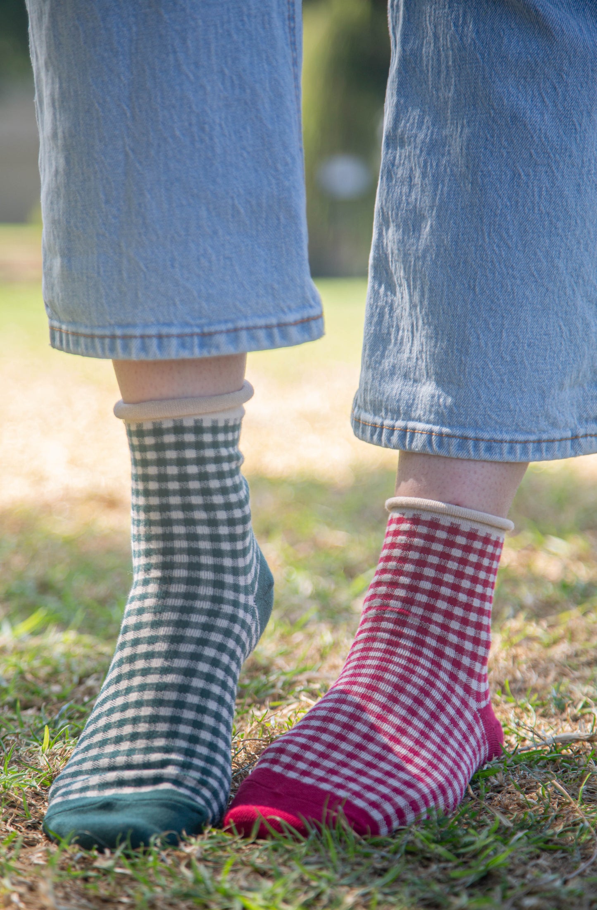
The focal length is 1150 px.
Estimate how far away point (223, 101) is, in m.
0.601
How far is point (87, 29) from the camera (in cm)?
59.8
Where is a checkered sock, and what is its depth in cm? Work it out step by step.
Position in the image: (172, 640)
Opposite edges: (135, 844), (222, 396)
Span in pixels = sqrt((222 - 135)**2 + (844 - 396)**2) = 456 px
Real span ~ 25.6 cm
Distance = focal length * real span / span in pixels = 1150 * 25.6 / 456 = 64.6 cm
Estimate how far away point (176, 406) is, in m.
0.632
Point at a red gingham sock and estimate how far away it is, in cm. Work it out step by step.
Position in the image: (396, 689)
Opposite edges: (303, 831), (484, 514)
Span in pixels = sqrt((484 - 303)**2 + (831 - 514)**2) = 365 px
Real span ~ 21.0 cm
Distance = focal length * real span / span in pixels = 1150 * 21.0 / 365 = 66.2 cm
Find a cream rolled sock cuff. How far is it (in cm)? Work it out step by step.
Position in the image: (186, 407)
Opposite edges: (115, 414), (252, 396)
Span in pixels = sqrt((252 - 115)**2 + (414 - 396)**2) = 138 px
Real span ~ 7.6 cm
Distance = focal length * real span / span in pixels = 1150 * 7.6 / 138 = 63.3 cm
